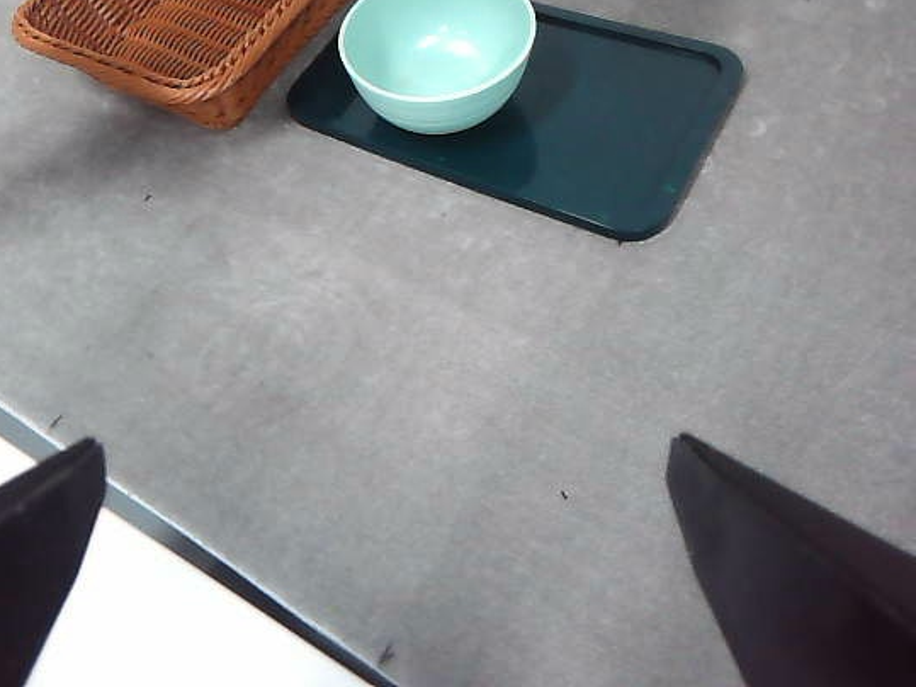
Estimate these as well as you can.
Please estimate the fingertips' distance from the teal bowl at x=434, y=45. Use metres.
0.433 m
